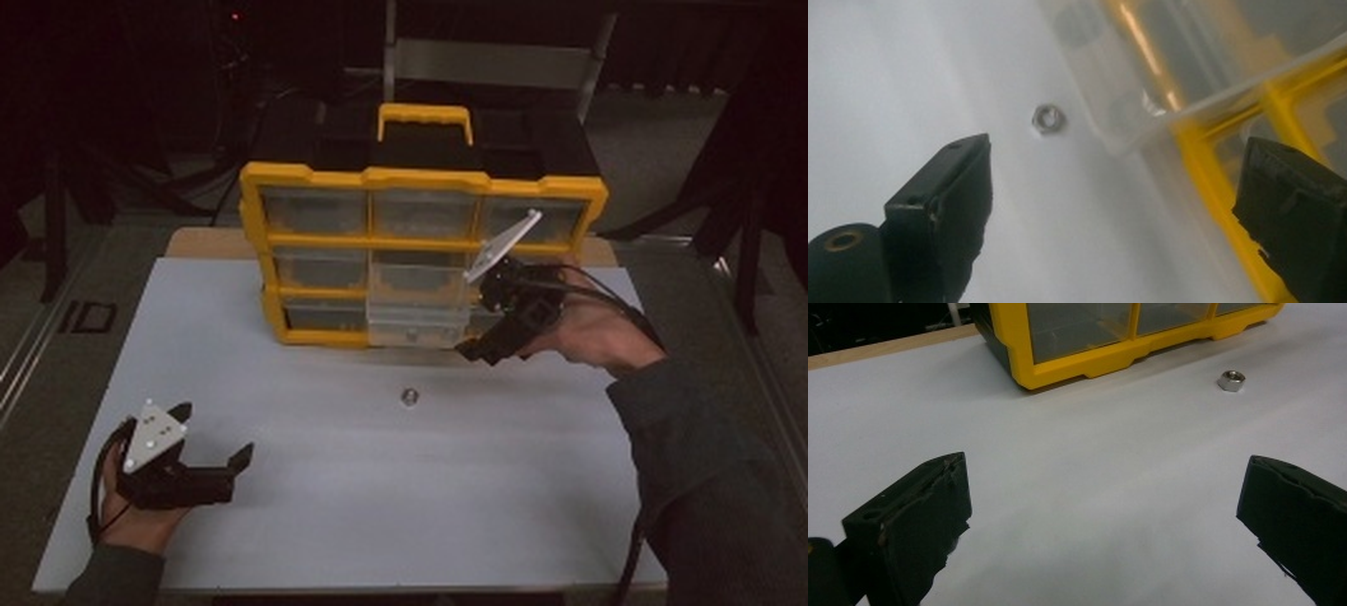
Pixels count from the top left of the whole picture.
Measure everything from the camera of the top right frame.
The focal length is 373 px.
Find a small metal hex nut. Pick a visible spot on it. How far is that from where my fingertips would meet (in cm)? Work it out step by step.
Where the fingertips would meet: pixel (1107, 162), depth: about 11.2 cm
Small metal hex nut: pixel (1047, 119), depth: about 28.8 cm
Forward = object depth - fingertip depth = 28.8 - 11.2 = 17.6 cm
Right of the fingertips: about -3.1 cm
Down from the fingertips: about -2.3 cm
Total distance = sqrt(forward^2 + right^2 + down^2) = sqrt(17.6^2 + (-3.1)^2 + (-2.3)^2) = 18.0 cm
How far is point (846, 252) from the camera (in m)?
0.06
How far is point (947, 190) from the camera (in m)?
0.07
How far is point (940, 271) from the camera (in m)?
0.07
